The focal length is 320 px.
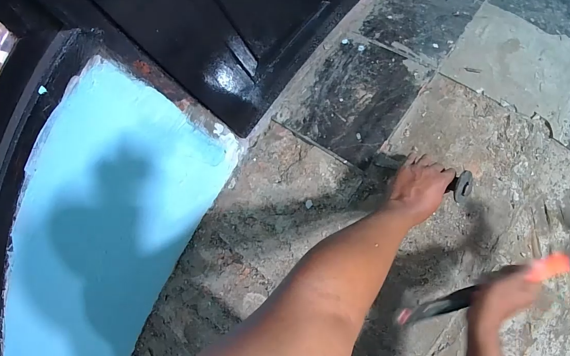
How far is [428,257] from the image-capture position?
1.817 feet

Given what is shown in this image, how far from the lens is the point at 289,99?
77.3 cm

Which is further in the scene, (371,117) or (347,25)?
(347,25)

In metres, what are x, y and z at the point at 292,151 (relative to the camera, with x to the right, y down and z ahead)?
(0.016, -0.062, 0.763)

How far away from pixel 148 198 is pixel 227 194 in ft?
0.726

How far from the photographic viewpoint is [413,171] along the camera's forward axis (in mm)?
479

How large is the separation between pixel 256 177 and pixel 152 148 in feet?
0.906

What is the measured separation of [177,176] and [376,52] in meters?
0.542

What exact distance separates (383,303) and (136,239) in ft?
1.694

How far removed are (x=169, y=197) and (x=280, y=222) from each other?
25.1 cm

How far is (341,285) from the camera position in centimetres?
27.0

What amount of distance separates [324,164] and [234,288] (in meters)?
0.349

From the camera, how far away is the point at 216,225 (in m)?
0.765

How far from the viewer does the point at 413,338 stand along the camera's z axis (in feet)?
1.690

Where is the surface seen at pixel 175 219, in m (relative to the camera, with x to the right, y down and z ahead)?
(-0.250, 0.087, 0.681)

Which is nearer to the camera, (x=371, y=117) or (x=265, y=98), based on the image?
(x=371, y=117)

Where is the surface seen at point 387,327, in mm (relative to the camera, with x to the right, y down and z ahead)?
(184, 289, 540)

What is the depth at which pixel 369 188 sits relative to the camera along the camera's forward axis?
0.645 metres

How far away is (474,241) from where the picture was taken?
52.4 cm

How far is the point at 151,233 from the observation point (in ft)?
2.070

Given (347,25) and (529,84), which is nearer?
(529,84)
